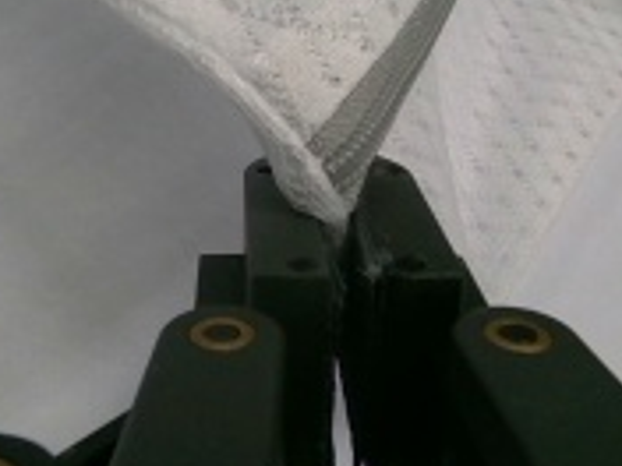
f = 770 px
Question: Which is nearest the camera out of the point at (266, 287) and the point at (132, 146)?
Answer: the point at (266, 287)

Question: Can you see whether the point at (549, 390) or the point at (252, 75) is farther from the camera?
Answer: the point at (252, 75)

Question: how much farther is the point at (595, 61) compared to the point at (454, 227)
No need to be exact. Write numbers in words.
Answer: three centimetres

